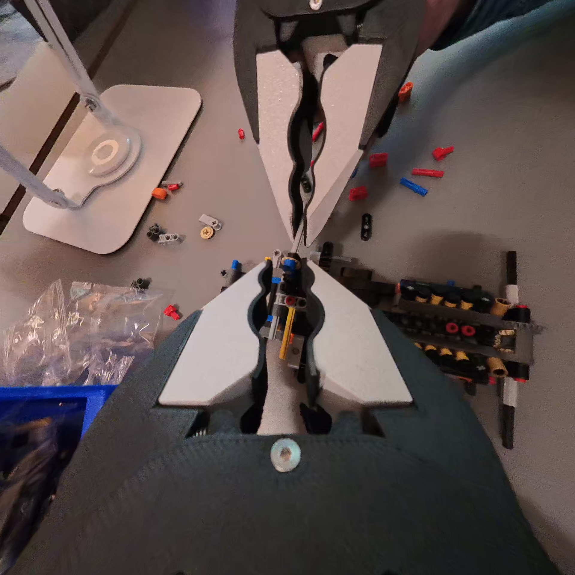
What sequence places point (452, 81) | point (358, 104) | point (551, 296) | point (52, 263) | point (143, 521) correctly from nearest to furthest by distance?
point (143, 521) → point (358, 104) → point (551, 296) → point (452, 81) → point (52, 263)

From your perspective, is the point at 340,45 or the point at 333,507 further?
the point at 340,45

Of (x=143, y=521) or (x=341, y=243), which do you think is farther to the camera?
(x=341, y=243)

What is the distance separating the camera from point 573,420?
0.141 m

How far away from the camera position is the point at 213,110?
0.281 metres

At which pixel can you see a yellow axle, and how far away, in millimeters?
[287,329], 161 millimeters

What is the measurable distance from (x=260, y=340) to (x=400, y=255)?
15.3 cm

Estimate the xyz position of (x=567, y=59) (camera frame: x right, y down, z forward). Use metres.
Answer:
(0.241, -0.196, 0.207)

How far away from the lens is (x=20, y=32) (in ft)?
7.366

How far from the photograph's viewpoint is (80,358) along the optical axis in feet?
0.701

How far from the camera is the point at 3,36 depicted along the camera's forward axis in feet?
7.515

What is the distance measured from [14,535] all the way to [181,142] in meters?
0.335

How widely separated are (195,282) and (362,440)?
199 millimetres

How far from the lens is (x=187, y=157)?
26.8cm

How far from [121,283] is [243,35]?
0.219m

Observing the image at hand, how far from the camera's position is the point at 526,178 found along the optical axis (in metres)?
0.186

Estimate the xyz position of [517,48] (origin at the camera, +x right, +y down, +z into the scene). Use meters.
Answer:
(0.211, -0.219, 0.221)

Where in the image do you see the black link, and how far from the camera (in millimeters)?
(366, 222), 198 millimeters

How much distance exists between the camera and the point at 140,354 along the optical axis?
209 millimetres

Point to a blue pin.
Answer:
(412, 187)
